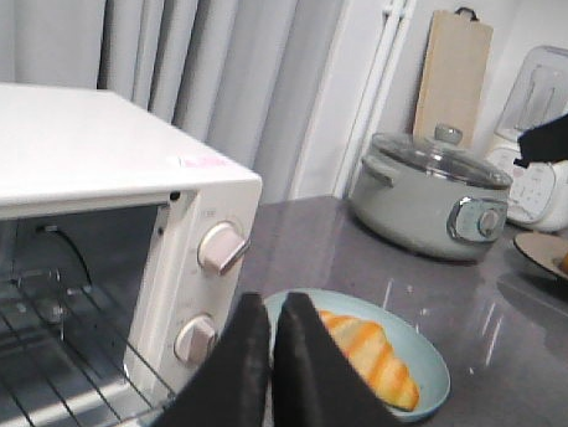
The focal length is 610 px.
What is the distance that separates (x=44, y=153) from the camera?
1.207ft

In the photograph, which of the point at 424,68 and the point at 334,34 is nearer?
the point at 334,34

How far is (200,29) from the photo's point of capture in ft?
2.60

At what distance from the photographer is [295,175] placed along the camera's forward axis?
1.05 meters

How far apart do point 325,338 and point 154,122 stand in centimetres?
43.3

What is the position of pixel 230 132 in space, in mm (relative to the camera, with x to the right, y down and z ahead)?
(-81, -121, 906)

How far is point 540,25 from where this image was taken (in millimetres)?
1370

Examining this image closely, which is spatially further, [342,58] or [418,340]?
[342,58]

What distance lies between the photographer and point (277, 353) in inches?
3.82

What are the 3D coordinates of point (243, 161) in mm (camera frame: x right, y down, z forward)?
(-62, -79, 937)

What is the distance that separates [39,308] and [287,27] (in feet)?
1.79

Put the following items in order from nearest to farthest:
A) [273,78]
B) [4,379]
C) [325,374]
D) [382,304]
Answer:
1. [325,374]
2. [4,379]
3. [382,304]
4. [273,78]

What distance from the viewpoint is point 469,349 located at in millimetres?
716

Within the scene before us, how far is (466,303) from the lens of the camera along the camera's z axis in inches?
32.60

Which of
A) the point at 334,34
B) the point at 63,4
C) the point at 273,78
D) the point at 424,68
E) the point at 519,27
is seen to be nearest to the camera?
the point at 63,4

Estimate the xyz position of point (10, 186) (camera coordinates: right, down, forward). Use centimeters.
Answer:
(-14.0, -1.4, 31.2)

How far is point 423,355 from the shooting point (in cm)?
66.4

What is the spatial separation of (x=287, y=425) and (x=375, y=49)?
103.5 centimetres

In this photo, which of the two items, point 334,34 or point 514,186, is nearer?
point 334,34

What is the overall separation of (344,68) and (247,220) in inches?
25.19

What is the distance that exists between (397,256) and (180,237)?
55.7cm

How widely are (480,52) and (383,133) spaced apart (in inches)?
15.42

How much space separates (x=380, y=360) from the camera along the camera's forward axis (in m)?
0.58
